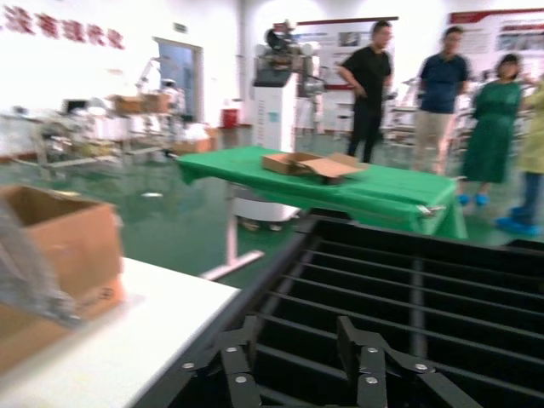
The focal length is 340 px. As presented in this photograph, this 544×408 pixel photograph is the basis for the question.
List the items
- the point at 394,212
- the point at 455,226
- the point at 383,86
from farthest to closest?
the point at 383,86 > the point at 455,226 > the point at 394,212

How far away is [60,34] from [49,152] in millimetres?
1662

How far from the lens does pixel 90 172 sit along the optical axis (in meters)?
4.196

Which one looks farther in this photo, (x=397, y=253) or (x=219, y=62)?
(x=219, y=62)

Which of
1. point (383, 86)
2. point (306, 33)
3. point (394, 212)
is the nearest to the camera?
point (394, 212)

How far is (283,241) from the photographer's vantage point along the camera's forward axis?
2.391m

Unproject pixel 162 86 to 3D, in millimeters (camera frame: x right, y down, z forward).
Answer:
(-1824, -1953, 5542)

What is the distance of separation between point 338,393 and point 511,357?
0.152 m

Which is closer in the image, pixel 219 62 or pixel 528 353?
pixel 528 353

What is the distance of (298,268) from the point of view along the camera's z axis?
16.09 inches

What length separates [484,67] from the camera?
5.617 m

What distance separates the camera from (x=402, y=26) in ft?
19.835

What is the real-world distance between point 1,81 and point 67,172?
1.331 meters

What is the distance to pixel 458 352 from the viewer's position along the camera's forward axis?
29.0 centimetres

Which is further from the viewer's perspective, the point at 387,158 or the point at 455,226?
the point at 387,158

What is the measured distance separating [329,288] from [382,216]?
74.5 cm

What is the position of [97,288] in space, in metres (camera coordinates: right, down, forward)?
(-0.260, 0.126, 0.494)

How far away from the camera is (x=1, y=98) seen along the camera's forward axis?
4.080m

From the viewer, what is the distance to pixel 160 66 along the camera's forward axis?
6.000 metres

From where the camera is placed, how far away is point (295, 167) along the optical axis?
1.371 meters

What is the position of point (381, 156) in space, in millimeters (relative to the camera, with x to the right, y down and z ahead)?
(1844, -799, 5584)

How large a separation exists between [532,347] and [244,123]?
7.869 meters

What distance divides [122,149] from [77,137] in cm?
65.6
